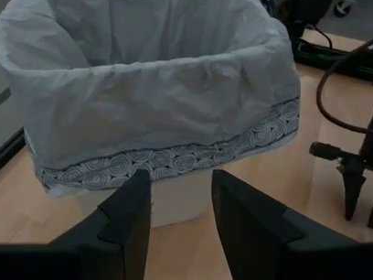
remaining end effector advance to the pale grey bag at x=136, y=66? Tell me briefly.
0.106 meters along the approach axis.
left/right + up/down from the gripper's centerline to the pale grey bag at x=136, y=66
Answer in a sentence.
Move the gripper 0.024 meters to the left and 0.029 meters up.
